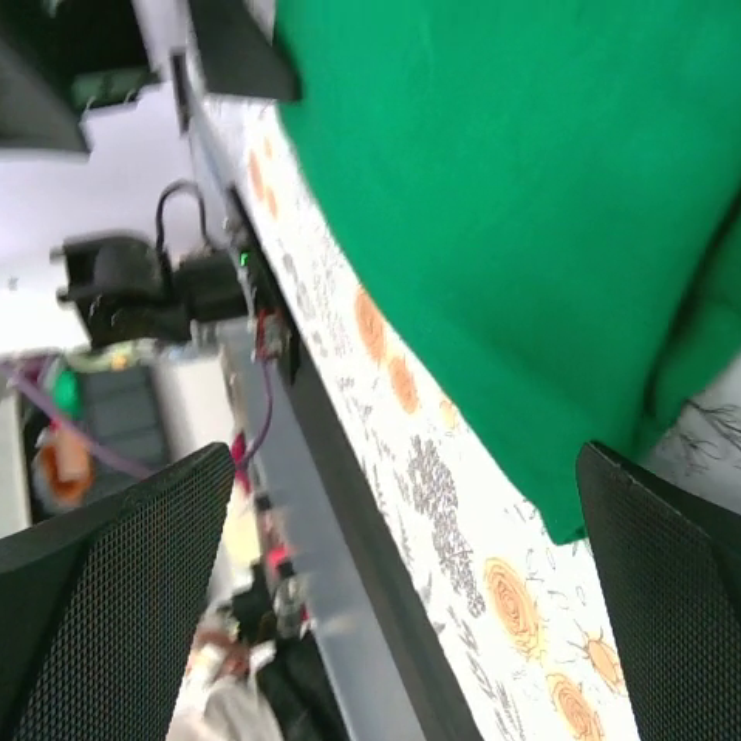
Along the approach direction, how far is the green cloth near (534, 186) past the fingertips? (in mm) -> 42
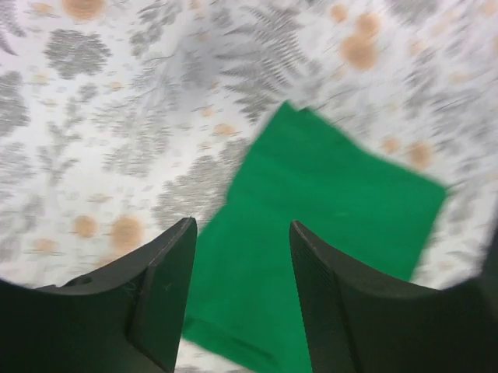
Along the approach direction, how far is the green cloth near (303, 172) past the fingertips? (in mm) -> 131
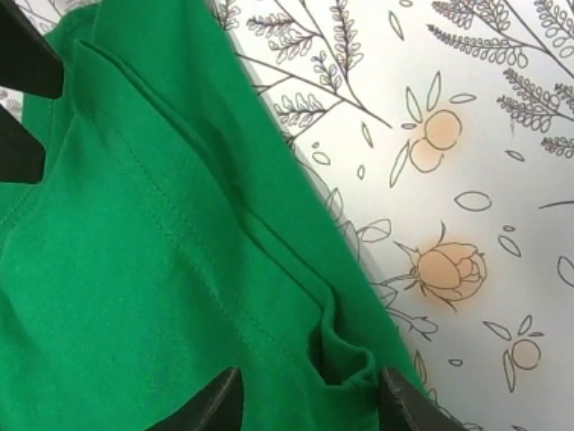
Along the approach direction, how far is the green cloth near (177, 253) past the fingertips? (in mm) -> 41
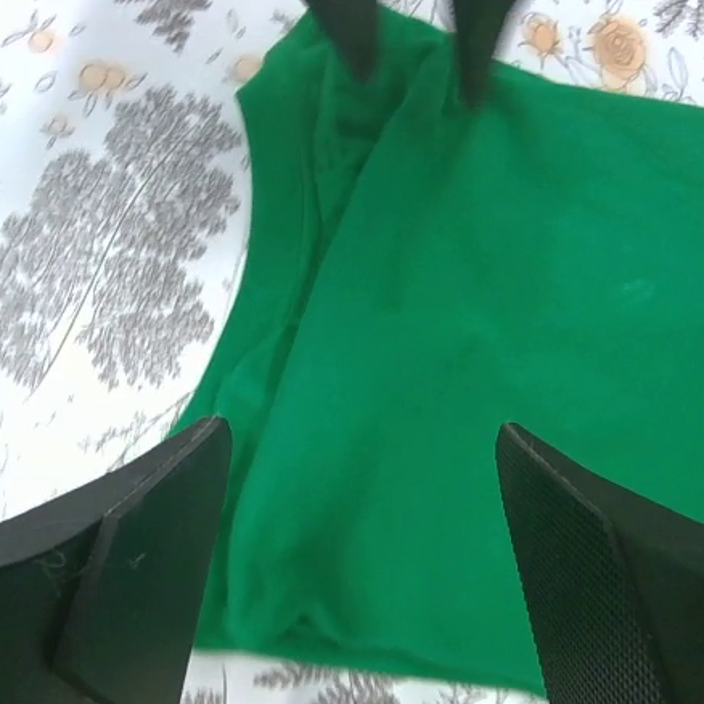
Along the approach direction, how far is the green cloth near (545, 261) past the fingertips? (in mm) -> 89
